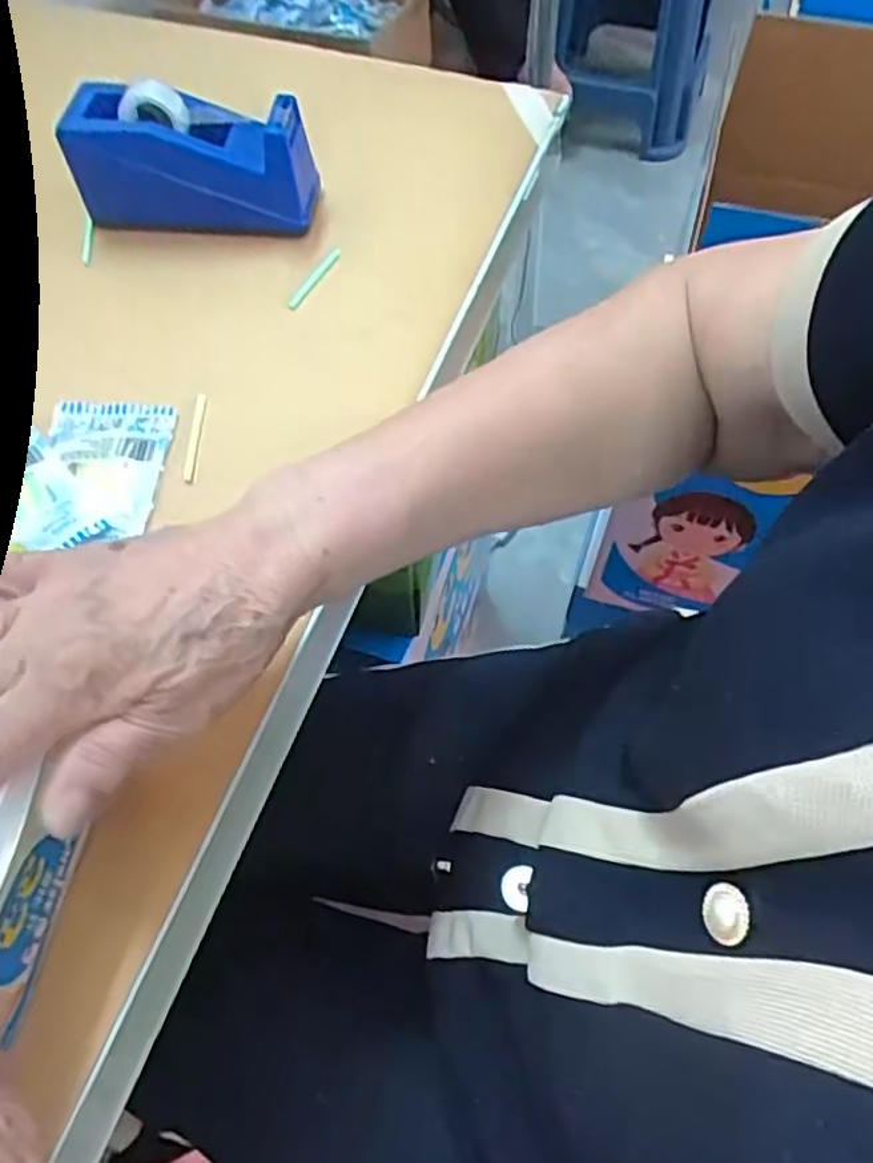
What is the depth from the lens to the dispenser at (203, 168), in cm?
50.3
